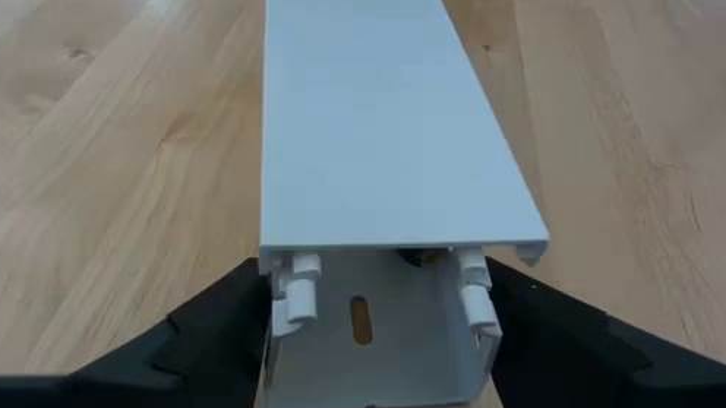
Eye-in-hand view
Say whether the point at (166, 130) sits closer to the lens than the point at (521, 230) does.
No
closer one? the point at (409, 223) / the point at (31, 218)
point at (409, 223)
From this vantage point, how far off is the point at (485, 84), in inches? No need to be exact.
8
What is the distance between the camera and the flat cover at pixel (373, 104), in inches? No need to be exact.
4
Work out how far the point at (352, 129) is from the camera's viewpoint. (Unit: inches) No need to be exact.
4
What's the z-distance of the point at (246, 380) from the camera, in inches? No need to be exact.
3
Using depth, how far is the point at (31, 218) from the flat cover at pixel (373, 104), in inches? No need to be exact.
4
